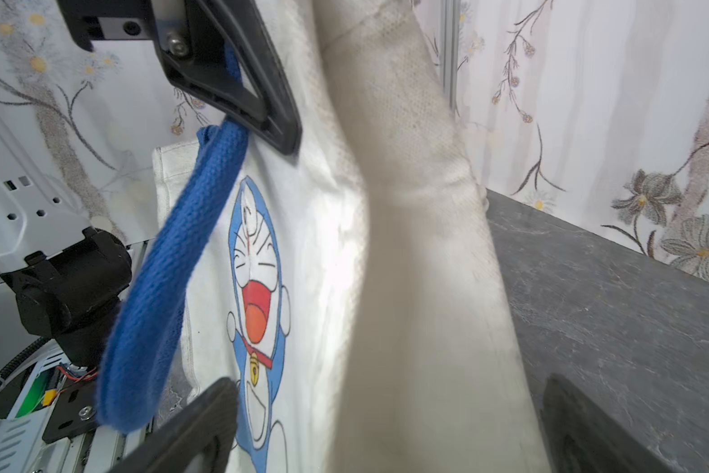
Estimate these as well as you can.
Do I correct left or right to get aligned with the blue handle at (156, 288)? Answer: Looks like left.
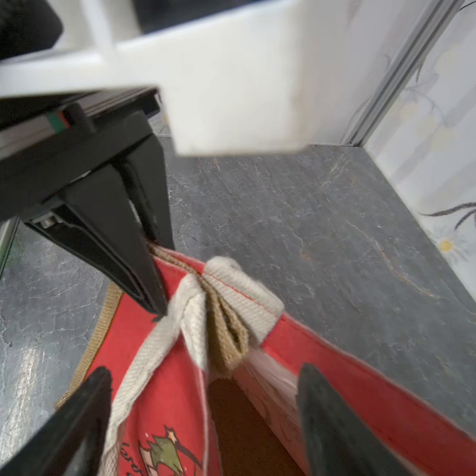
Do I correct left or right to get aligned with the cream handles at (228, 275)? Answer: Looks like right.
